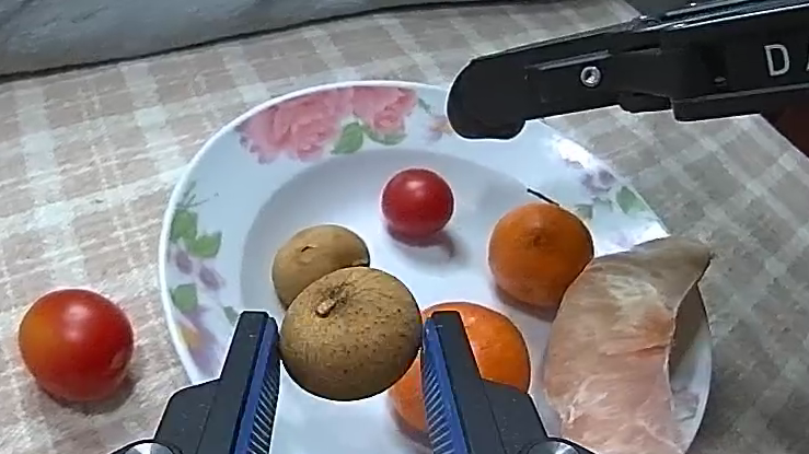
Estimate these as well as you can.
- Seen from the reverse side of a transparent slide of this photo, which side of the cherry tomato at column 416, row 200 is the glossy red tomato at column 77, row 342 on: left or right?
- Right
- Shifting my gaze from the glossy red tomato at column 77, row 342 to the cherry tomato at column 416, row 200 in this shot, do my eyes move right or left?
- Right
